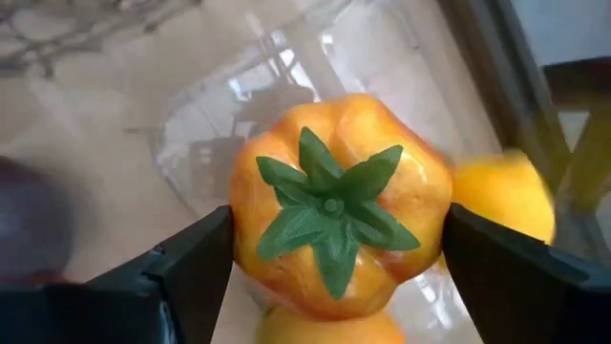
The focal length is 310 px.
Hey, which is nearer the camera, the green star-shaped stem at pixel 340,222 or the point at 64,245?
The green star-shaped stem at pixel 340,222
Checking: how far is the point at 161,271 from the green star-shaped stem at pixel 340,222?
5.0 cm
The point at 584,230: more than 10 cm from the lens or not? Yes or no?
Yes
What's the z-distance of the point at 51,83 from the camera?
14.9 cm
What's the as-the-crow-flies distance from the point at 251,38 to the point at 513,256?
14.2 cm
What is the distance between the camera and the point at 513,256?
7.0 cm
